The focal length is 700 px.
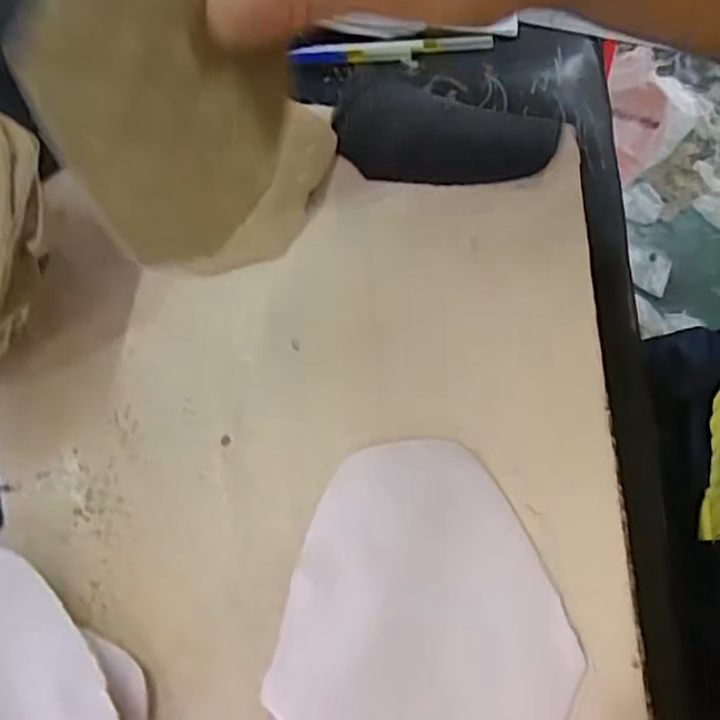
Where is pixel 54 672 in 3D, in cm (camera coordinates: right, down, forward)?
(-8.3, 8.6, 19.3)

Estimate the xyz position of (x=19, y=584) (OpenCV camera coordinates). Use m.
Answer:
(-0.098, 0.065, 0.204)

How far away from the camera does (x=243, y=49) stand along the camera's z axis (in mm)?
213

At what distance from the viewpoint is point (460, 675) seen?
199 mm

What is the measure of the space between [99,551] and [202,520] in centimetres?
3.3

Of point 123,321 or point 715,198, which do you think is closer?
point 123,321

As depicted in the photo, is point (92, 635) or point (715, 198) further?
point (715, 198)

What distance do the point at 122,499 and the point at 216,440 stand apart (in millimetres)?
35

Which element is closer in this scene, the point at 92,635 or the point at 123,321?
the point at 92,635

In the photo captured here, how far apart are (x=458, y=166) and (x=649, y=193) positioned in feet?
4.120

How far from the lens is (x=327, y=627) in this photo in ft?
0.659

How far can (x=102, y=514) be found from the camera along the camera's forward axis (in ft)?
0.747

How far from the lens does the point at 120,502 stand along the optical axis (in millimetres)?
230

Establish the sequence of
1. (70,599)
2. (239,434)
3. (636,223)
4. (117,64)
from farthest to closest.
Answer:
(636,223)
(239,434)
(70,599)
(117,64)

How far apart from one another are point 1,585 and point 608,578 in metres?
0.182

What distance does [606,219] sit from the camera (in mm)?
337

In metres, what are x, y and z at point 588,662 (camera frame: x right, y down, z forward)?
(0.068, 0.090, 0.203)

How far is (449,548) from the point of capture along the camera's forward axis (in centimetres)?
21.5

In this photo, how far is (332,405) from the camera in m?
0.248

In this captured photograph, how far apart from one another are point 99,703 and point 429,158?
0.797 feet

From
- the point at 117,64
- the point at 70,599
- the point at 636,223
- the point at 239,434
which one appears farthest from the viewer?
the point at 636,223

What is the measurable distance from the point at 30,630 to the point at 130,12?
17.1 cm

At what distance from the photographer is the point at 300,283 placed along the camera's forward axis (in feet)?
0.905
